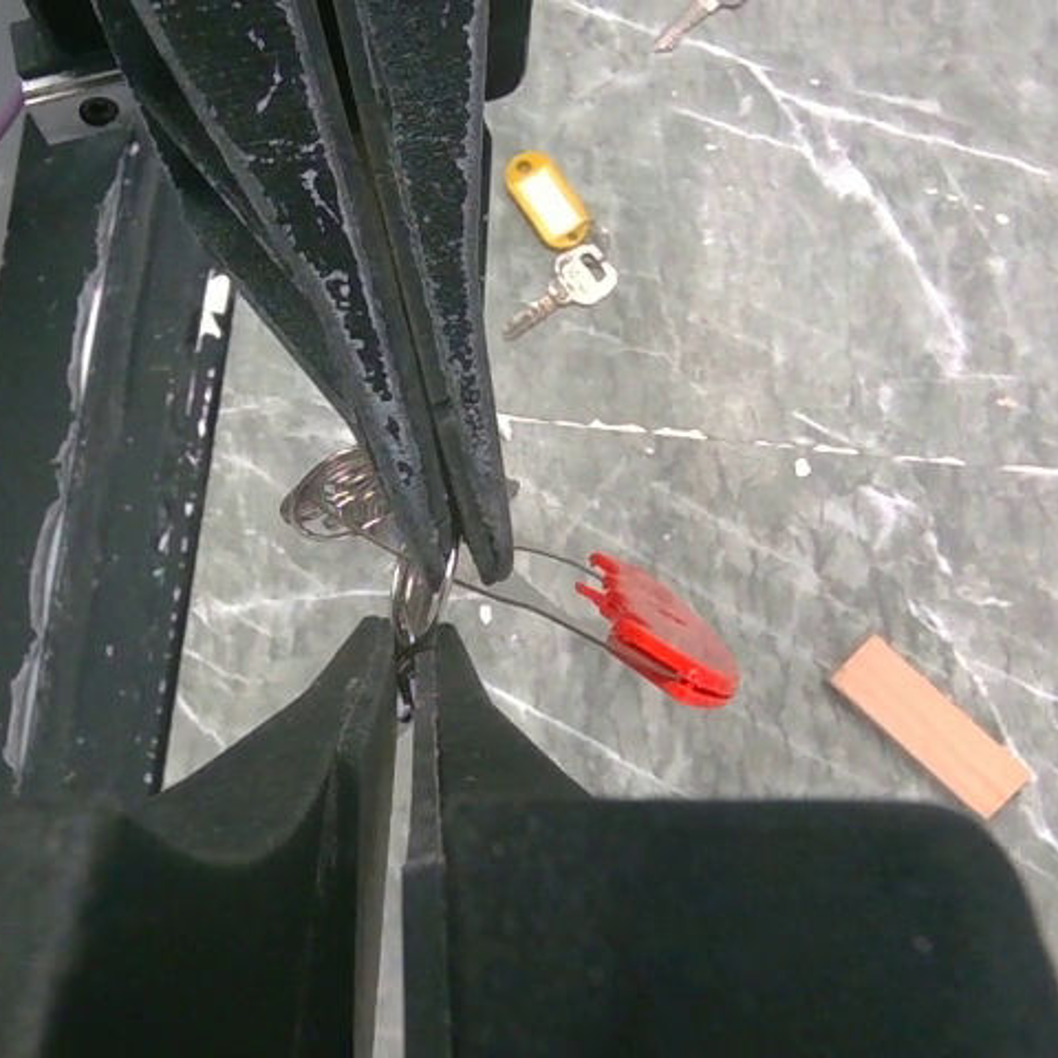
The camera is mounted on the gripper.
(1) In the frame, is the tan wooden block at <931, 724> to the right or to the left of the yellow-tagged key at <554, 212>?
Solution: right
(2) Please state whether the yellow-tagged key at <554, 212> is down or up from the tan wooden block at <931, 724> in the image frame.
Solution: up
(3) Would the gripper, opening to 1 centimetre, be wide enough for the tan wooden block at <931, 724>? (yes/no)
Solution: No.
